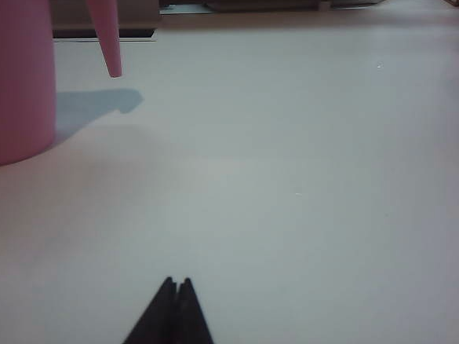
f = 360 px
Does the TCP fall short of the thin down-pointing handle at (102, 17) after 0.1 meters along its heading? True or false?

True.

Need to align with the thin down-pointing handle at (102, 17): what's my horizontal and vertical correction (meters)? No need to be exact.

0.09 meters to the left, 0.02 meters up.

